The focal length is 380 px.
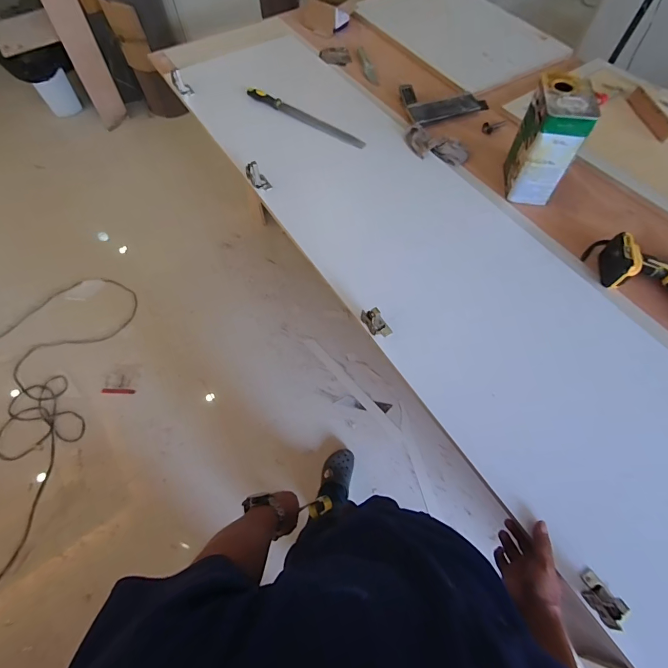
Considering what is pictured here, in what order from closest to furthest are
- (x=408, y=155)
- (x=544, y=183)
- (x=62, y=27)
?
(x=544, y=183), (x=408, y=155), (x=62, y=27)

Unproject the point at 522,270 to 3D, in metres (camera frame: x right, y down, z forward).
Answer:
(0.462, -0.157, 0.942)

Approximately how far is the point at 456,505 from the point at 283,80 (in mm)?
1480

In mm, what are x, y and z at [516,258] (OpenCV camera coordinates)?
(449, -186, 946)

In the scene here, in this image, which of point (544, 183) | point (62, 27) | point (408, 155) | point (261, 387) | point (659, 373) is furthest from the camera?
point (62, 27)

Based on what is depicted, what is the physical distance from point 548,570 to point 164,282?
1.840 metres

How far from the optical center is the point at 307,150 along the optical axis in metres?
1.089

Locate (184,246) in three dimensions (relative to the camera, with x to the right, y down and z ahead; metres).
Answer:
(-0.779, -0.459, 2.003)

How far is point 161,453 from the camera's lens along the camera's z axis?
1.476 metres

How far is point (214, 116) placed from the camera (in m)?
1.119

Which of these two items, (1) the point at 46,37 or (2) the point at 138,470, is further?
(1) the point at 46,37

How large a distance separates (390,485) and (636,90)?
1.456 meters

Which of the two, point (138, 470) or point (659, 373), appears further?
point (138, 470)

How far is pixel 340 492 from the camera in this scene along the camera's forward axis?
4.195 ft

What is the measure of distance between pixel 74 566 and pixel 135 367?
0.738 m

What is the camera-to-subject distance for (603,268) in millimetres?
837

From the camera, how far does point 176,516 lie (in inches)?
57.18

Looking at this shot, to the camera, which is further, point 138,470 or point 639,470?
point 138,470

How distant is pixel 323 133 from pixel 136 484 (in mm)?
1385

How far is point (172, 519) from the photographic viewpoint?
1.448 m

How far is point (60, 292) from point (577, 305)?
2.071 metres

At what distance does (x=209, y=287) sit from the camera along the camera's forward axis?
1845mm

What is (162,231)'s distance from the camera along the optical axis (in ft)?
6.852
